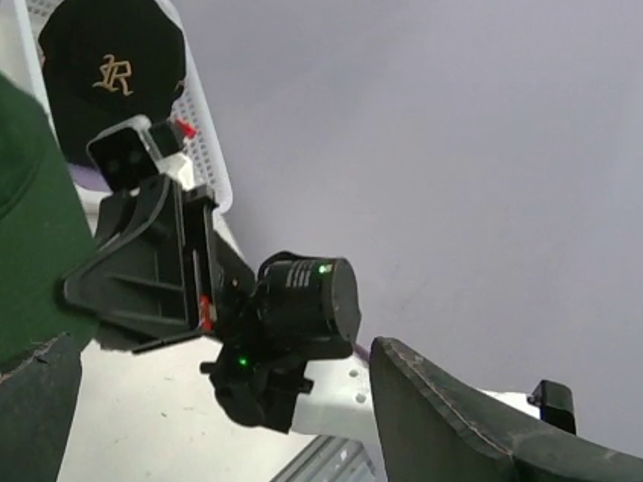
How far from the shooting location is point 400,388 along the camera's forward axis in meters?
0.12

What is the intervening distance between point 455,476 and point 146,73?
0.71m

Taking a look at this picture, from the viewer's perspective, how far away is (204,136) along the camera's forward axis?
32.26 inches

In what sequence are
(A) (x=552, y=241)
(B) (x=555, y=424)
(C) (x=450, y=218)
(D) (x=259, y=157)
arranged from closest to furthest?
1. (B) (x=555, y=424)
2. (A) (x=552, y=241)
3. (C) (x=450, y=218)
4. (D) (x=259, y=157)

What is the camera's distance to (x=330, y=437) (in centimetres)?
92.5

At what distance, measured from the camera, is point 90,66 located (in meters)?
0.69

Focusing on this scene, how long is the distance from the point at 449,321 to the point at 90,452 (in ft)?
1.64

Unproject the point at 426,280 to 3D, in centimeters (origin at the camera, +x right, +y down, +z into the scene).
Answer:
(14.3, 5.6, 85.1)

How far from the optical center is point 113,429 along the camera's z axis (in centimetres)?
62.5

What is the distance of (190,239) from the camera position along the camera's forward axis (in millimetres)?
365

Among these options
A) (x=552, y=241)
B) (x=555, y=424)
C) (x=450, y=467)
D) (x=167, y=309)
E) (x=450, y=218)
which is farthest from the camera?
(x=450, y=218)

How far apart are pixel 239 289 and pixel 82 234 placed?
0.447 feet

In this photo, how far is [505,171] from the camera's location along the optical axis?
0.78 meters

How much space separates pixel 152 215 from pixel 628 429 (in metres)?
0.68

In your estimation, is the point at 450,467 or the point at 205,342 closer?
the point at 450,467

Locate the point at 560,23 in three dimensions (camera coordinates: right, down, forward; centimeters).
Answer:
(26.6, -24.4, 72.7)

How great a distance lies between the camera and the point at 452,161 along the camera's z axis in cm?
80.7

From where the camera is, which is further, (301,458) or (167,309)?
(301,458)

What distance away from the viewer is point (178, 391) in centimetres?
72.0

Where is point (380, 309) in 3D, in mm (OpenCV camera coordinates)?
(85, 101, 890)

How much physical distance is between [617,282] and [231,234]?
0.56 meters

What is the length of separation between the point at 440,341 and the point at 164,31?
55.3 cm
